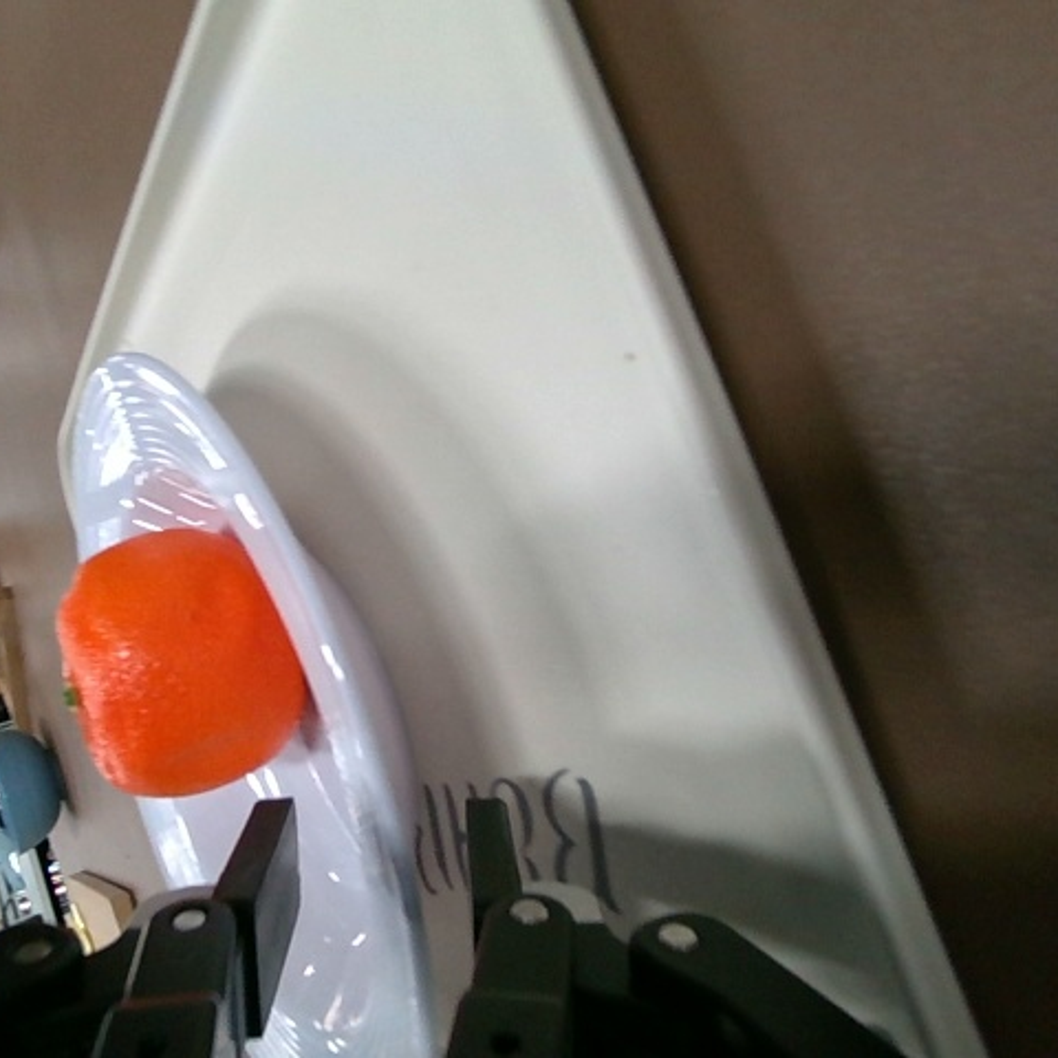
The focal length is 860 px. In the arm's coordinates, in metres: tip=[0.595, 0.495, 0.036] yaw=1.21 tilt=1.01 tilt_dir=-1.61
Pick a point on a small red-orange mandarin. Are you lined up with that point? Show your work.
Small red-orange mandarin: pixel (179, 662)
Spot straight below the gripper: (378, 842)
Offset right in the image ≈ -0.070 m
Offset up in the image ≈ 0.011 m
Image right, in the arm's axes = (cos(yaw), sin(yaw)) = (cos(1.21), sin(1.21)) = (0.353, 0.936)
Image up, in the arm's axes = (-sin(yaw), cos(yaw)) = (-0.936, 0.353)
Move = offset right * image right + offset up * image up = -0.070 * (0.353, 0.936) + 0.011 * (-0.936, 0.353) = (-0.035, -0.062) m
Target = tip + move = (0.595, 0.495) + (-0.035, -0.062) = (0.560, 0.433) m
Length of the move = sqrt((-0.035)^2 + (-0.062)^2) = 0.071 m
Lined up (within 0.02 m)? 0.071 >= 0.02, so no
